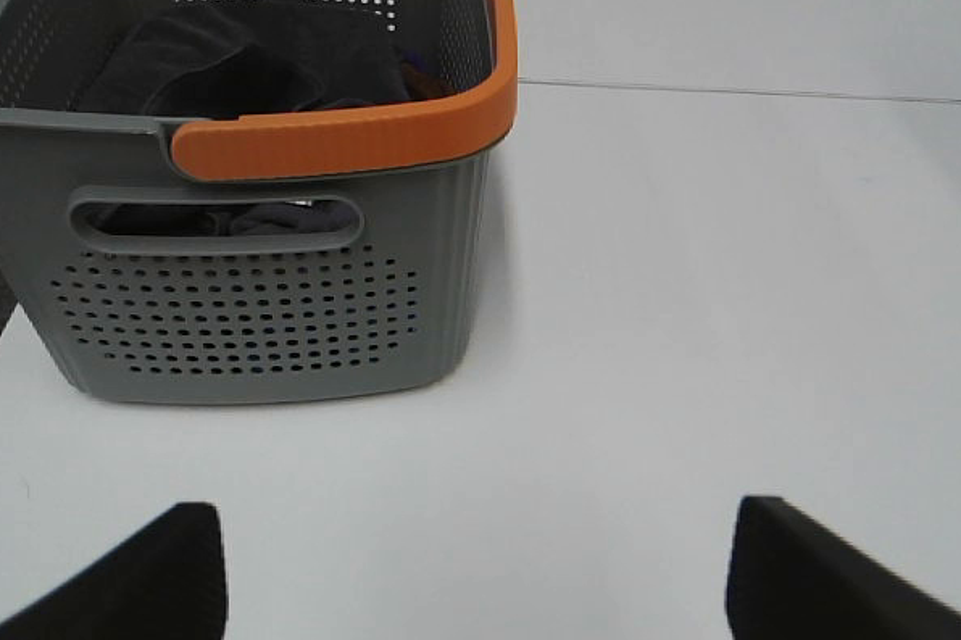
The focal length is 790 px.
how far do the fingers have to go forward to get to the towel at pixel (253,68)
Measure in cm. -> 42.4 cm.
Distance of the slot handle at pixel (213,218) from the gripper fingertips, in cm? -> 32.7 cm.
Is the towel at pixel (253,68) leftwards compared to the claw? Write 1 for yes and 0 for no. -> 1
